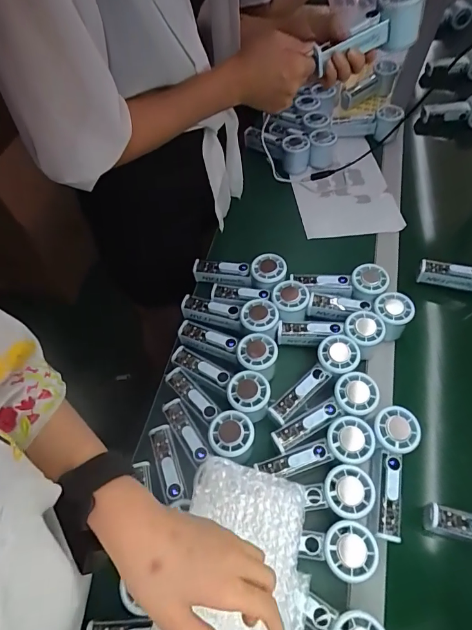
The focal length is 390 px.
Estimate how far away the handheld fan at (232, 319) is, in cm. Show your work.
Edge pixels: (181, 307), (278, 321)
Real span ≈ 15.3 cm
Apparent span = √((278 - 181)² + (321 - 307)²) = 98 px
Distance from the camera = focal length × real span / apparent span = 390 × 15.3 / 98 = 60.9 cm
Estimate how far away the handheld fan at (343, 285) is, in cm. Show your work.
Edge pixels: (290, 278), (389, 278)
Real span ≈ 16.0 cm
Apparent span = 389 - 290 = 99 px
Distance from the camera = focal length × real span / apparent span = 390 × 16.0 / 99 = 63.0 cm
